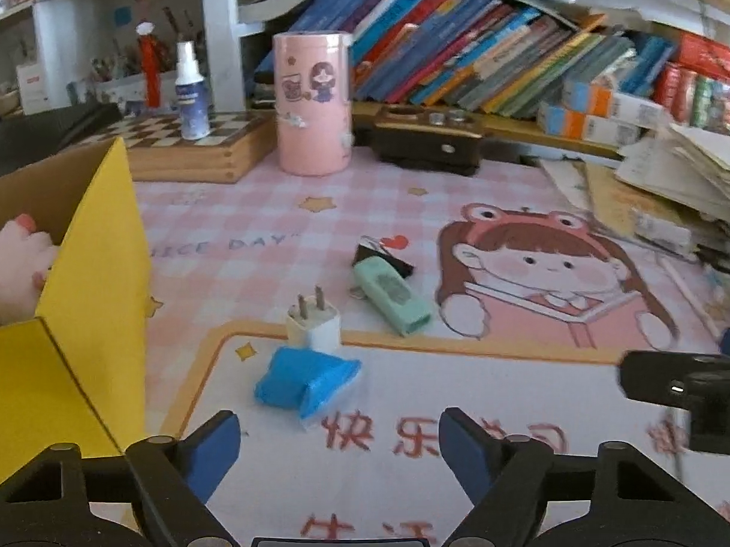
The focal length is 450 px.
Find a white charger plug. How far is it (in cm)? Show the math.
Pixel: (315, 325)
Edges: (284, 320), (340, 320)
Size in pixels = 340 - 284 = 56 px
Physical size ≈ 3.3 cm
Depth = focal length * physical size / size in pixels = 450 * 3.3 / 56 = 26.5 cm
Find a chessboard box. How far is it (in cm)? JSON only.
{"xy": [197, 145], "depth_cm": 46.0}
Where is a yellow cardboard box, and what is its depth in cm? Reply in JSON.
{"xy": [5, 376], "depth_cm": 13.1}
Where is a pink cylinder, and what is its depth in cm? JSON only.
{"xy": [314, 103], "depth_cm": 43.6}
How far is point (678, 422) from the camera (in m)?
0.222
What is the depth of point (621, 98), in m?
0.478
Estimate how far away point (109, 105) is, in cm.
61.7
